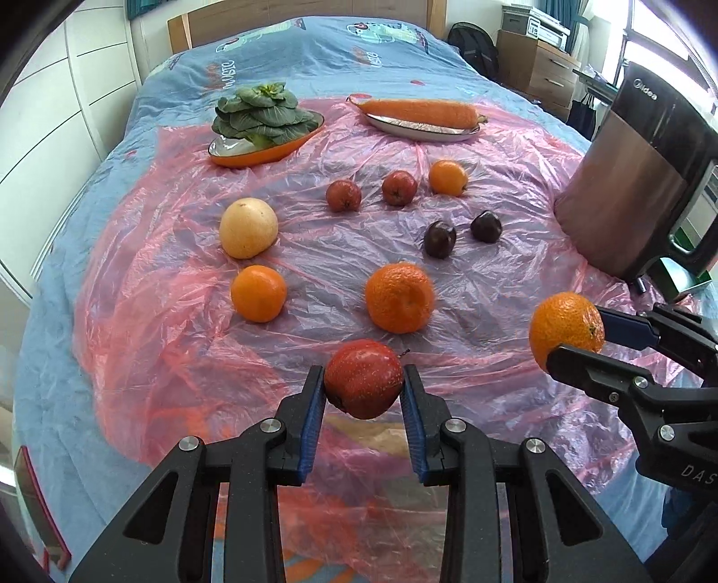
**Width of the red apple at <365, 375> please.
[A] 83 millimetres
[B] 50 millimetres
[C] 18 millimetres
[D] 30 millimetres**
D

